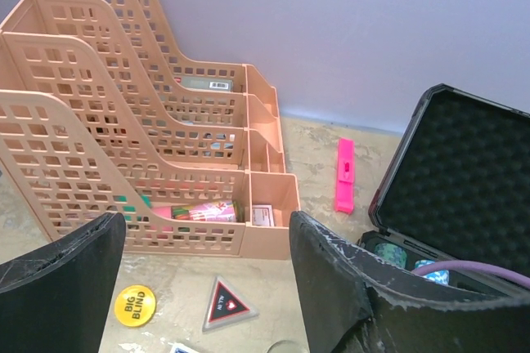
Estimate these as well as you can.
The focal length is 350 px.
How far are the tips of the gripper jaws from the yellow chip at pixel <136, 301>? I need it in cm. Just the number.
33.5

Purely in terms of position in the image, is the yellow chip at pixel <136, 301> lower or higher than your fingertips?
lower

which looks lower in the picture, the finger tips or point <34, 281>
point <34, 281>

